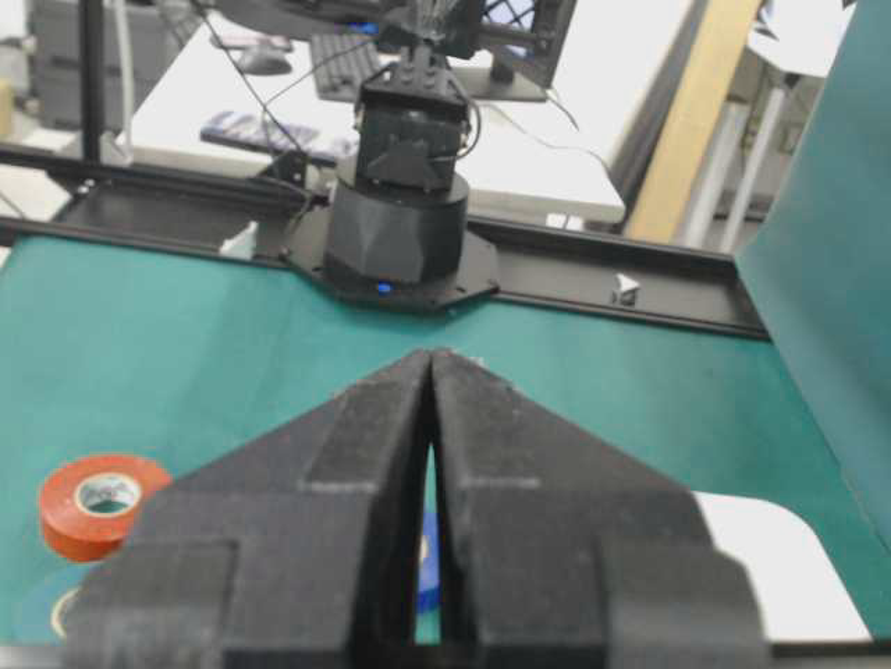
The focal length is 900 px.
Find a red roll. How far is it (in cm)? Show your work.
Pixel: (91, 501)
Edges: (53, 549), (128, 456)
Apparent span = √((128 − 53)² + (549 − 456)²) = 119 px
Actual span ≈ 6.8 cm
Distance from the camera = focal length × actual span / apparent span = 900 × 6.8 / 119 = 51.4 cm
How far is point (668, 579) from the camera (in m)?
0.08
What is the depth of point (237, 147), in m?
1.14
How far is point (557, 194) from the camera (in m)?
1.25
